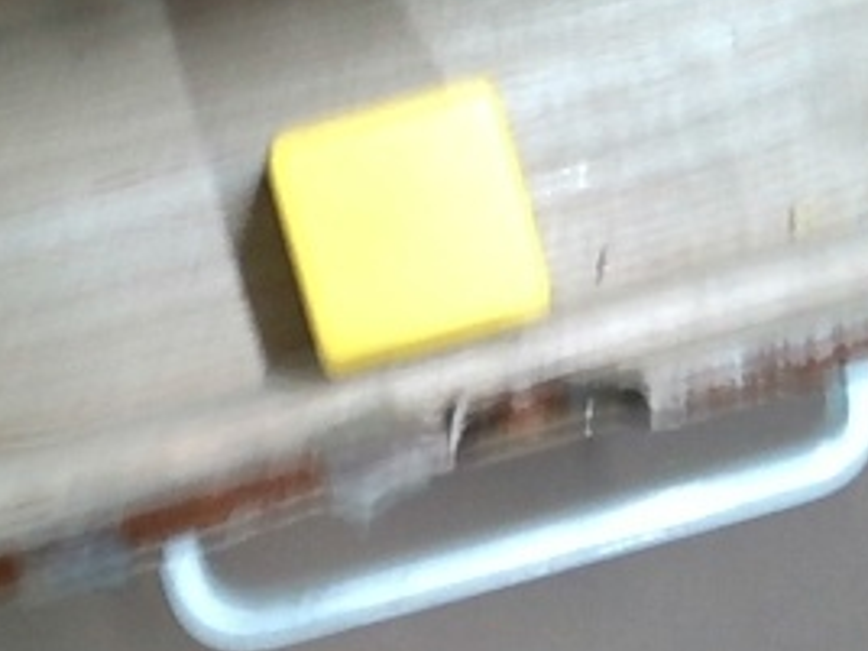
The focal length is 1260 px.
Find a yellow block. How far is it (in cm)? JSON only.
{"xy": [403, 202], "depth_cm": 25.6}
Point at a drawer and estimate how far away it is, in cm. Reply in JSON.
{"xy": [850, 56], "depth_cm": 30.7}
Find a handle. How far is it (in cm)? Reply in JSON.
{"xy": [772, 480], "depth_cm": 28.4}
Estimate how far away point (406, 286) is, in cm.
25.7
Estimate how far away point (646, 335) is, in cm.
26.0
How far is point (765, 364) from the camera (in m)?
0.245
